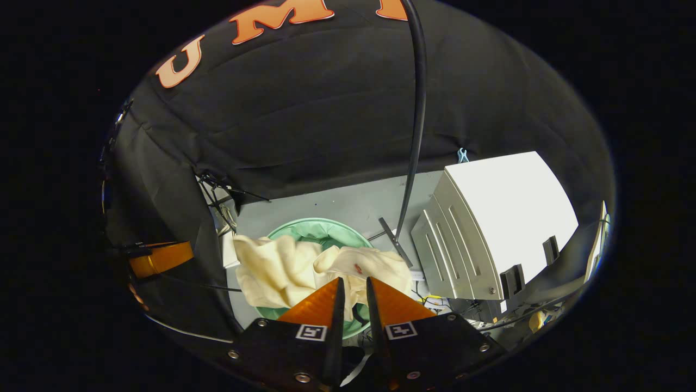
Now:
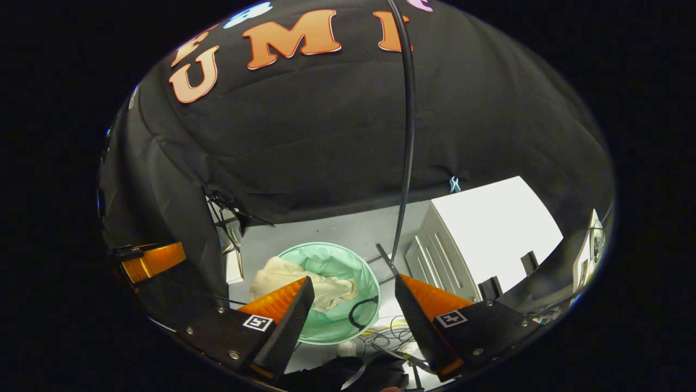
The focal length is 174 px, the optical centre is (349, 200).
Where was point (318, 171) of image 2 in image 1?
[313, 139]
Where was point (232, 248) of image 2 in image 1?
[228, 229]
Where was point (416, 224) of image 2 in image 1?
[425, 196]
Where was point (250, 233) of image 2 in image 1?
[246, 211]
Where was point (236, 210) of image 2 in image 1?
[228, 187]
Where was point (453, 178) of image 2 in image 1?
[461, 150]
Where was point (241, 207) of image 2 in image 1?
[234, 184]
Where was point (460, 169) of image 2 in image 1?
[468, 140]
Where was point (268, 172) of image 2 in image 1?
[259, 144]
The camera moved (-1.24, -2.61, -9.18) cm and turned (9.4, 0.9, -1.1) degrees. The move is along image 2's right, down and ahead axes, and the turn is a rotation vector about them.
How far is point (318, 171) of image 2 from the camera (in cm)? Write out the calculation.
Same point in image 1: (313, 139)
Lens distortion: too large to triangulate
Depth ~ 94.1 cm
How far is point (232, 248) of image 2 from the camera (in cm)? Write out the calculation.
Same point in image 1: (228, 229)
Lens distortion: too large to triangulate
Depth ~ 106.6 cm
